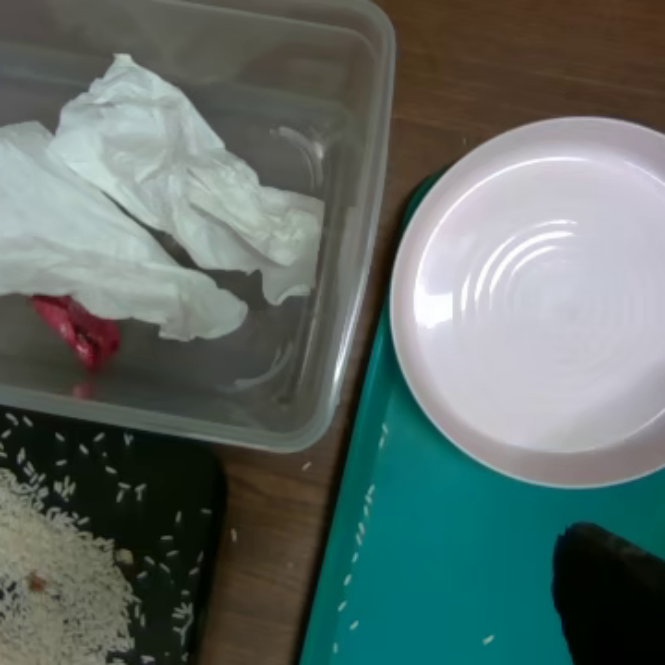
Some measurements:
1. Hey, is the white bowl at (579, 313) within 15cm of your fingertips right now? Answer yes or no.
No
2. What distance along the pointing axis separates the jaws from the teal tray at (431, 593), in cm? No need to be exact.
16cm along the approach axis.
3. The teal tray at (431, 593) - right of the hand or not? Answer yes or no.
Yes
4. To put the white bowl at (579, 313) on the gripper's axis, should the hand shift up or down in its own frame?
The gripper should go down.
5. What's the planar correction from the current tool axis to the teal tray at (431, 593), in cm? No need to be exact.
Move the gripper 9cm right and 19cm down.
